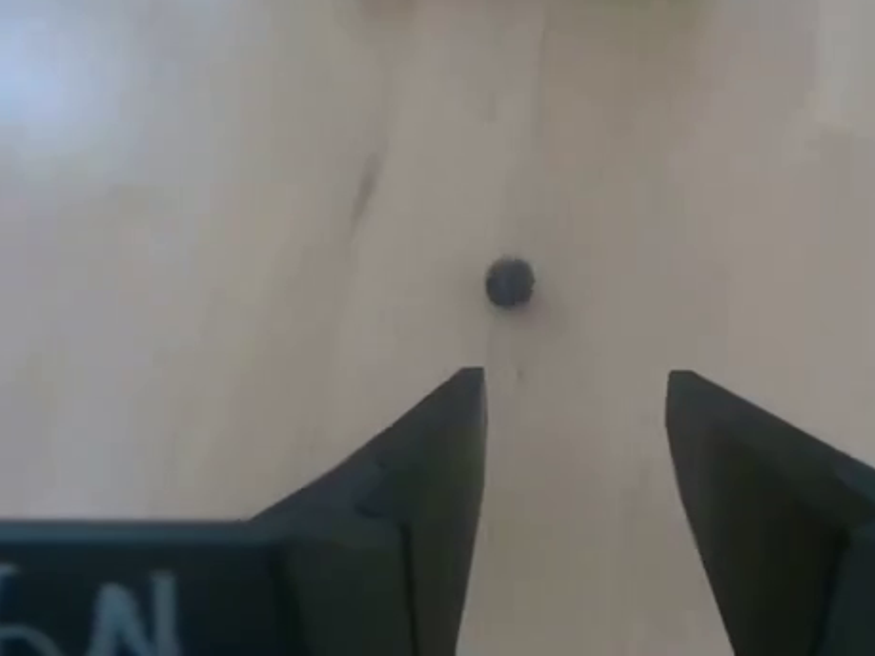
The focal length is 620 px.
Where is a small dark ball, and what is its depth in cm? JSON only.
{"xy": [508, 281], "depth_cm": 19.6}
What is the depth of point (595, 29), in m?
0.22
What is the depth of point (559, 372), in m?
0.19
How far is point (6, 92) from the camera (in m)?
0.23
